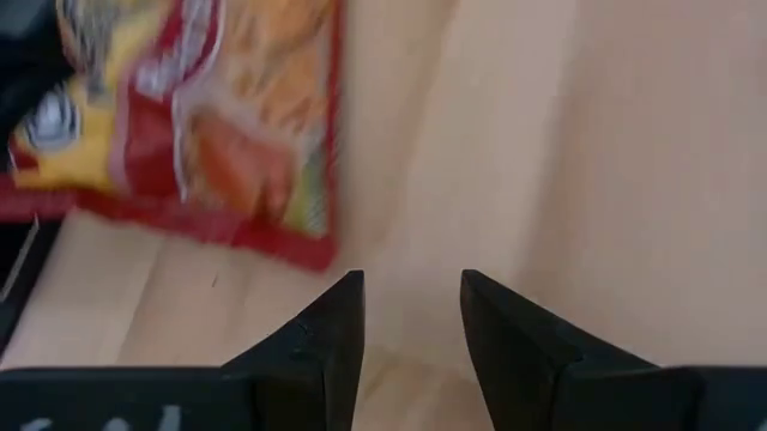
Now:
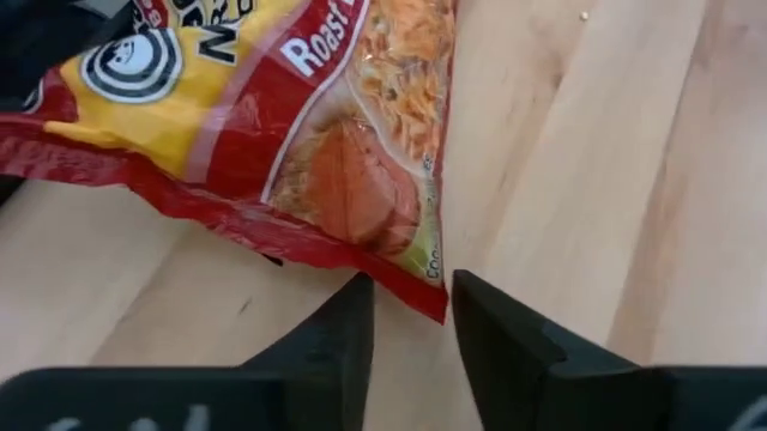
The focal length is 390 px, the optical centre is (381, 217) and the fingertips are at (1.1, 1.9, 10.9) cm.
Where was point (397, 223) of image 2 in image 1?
[272, 190]
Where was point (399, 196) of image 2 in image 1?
[270, 168]
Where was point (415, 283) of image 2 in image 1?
[305, 243]
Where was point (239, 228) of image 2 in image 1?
[174, 224]
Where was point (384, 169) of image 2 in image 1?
[250, 151]
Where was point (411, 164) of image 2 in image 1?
[288, 138]
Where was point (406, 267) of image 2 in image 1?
[296, 231]
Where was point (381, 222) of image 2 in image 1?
[260, 192]
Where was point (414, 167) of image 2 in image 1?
[292, 139]
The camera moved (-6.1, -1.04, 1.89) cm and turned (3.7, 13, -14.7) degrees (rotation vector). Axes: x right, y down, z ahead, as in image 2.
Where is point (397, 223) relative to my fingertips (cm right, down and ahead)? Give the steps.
Match in image 1: (272, 190)
Lens distortion: small
With the camera's turn undone = (272, 190) rotated by (-3.7, -13, 14.7) degrees = (179, 173)
Parallax in x = 179 - 397 = -218 px
Pixels from centre = 179 - 381 = -202 px
Depth = (focal length · move right - pixels from centre · move ahead) / parallax = (390 · (-6.1) - (-202) · 1.89) / (-218) = (-2379 - (-381.78)) / (-218) = -1997.22 / (-218) = 9.2 cm
Right of the camera = (x - centre x) · depth / focal length = (397 - 381) · 9.2 / 390 = 0.4 cm
Down from the camera = (y - centre y) · depth / focal length = (223 - 217) · 9.2 / 390 = 0.1 cm
From the fingertips = (right, down, depth) - fingertips = (0.4, 0.1, 9.2) - (1.1, 1.9, 10.9) = (-0.7, -1.8, -1.7) cm
Is that point where the fingertips would close? no
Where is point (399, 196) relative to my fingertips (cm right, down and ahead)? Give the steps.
Match in image 1: (270, 168)
Lens distortion: small
With the camera's turn undone = (270, 168) rotated by (-3.7, -13, 14.7) degrees = (183, 149)
Parallax in x = 183 - 399 = -216 px
Pixels from centre = 183 - 381 = -198 px
Depth = (focal length · move right - pixels from centre · move ahead) / parallax = (390 · (-6.1) - (-198) · 1.89) / (-216) = (-2379 - (-374.22)) / (-216) = -2004.78 / (-216) = 9.3 cm
Right of the camera = (x - centre x) · depth / focal length = (399 - 381) · 9.3 / 390 = 0.4 cm
Down from the camera = (y - centre y) · depth / focal length = (196 - 217) · 9.3 / 390 = -0.5 cm
From the fingertips = (right, down, depth) - fingertips = (0.4, -0.5, 9.3) - (1.1, 1.9, 10.9) = (-0.7, -2.4, -1.6) cm
Is that point where the fingertips would close? no
